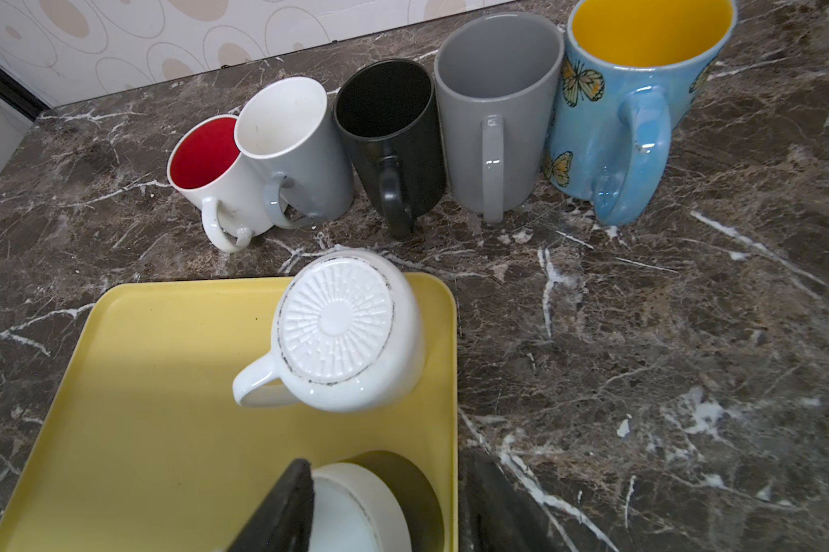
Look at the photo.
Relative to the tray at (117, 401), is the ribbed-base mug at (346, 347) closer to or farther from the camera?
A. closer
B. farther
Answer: A
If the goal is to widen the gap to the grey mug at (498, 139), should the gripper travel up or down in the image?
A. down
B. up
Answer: A
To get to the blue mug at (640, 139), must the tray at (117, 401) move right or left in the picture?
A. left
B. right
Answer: B
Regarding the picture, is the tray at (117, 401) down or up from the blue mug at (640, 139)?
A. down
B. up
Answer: A
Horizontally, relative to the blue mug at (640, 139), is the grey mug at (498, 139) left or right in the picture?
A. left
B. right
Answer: A
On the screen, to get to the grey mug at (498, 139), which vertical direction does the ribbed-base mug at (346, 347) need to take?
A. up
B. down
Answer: A
